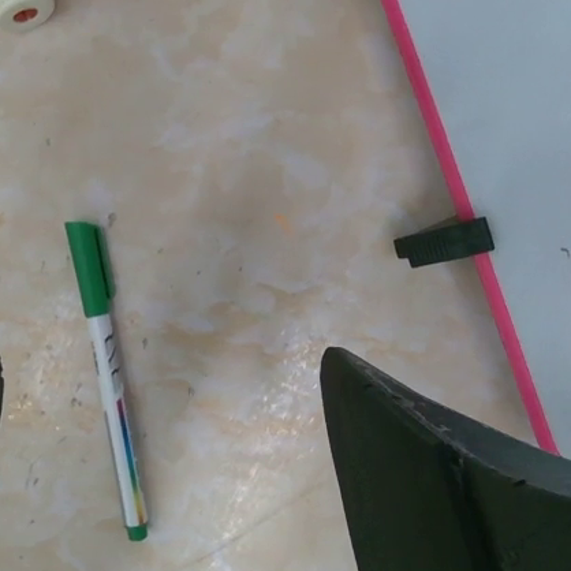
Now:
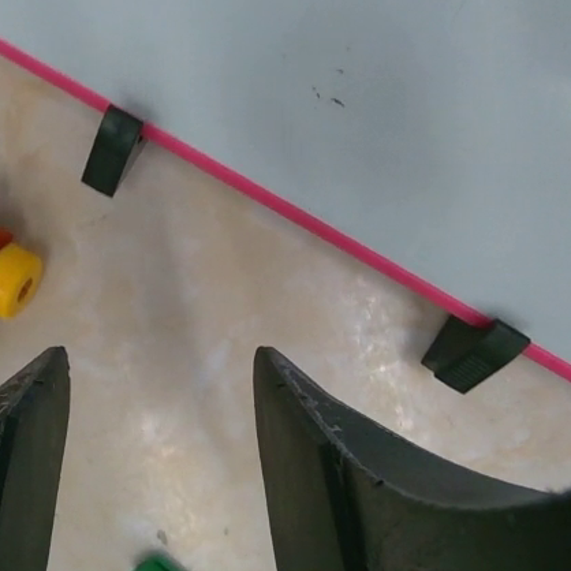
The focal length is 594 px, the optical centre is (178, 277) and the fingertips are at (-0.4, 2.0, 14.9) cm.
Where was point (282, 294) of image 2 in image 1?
[337, 116]
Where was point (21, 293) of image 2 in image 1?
out of view
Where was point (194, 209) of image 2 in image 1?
[328, 3]
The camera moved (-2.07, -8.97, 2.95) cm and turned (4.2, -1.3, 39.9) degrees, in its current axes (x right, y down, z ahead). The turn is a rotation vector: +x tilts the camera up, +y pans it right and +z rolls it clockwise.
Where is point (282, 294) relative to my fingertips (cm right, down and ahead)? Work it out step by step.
Match in image 1: (337, 116)
Lens distortion: small
With the camera's turn undone = (337, 116) rotated by (-4.2, 1.3, -39.9) degrees = (223, 91)
Shift in y = 91 − 294 = -203 px
Pixels from centre = 91 − 277 = -186 px
Depth = (focal length × move down − pixels from centre × move ahead) / shift = (594 × (-8.97) − (-186) × 2.95) / (-203) = (-5328.18 − (-548.7)) / (-203) = -4779.48 / (-203) = 23.5 cm
Right of the camera = (x − centre x) × depth / focal length = (282 − 178) × 23.5 / 594 = 4.1 cm
Down from the camera = (y − centre y) × depth / focal length = (294 − 277) × 23.5 / 594 = 0.7 cm
Offset = (right, down, depth) − fingertips = (4.1, 0.7, 23.5) − (-0.4, 2.0, 14.9) = (4.5, -1.3, 8.6) cm
Between the fingers? no
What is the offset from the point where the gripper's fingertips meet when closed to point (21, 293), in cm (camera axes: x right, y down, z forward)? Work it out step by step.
Match in image 1: out of view, so can't triangulate
Depth by eye ≈ 22.9 cm
Right of the camera = (x − centre x) × depth / focal length = (21 − 178) × 22.9 / 594 = -6.1 cm
Down from the camera = (y − centre y) × depth / focal length = (293 − 277) × 22.9 / 594 = 0.6 cm
Offset = (right, down, depth) − fingertips = (-6.1, 0.6, 22.9) − (-0.4, 2.0, 14.9) = (-5.7, -1.4, 8.0) cm
Between the fingers? no
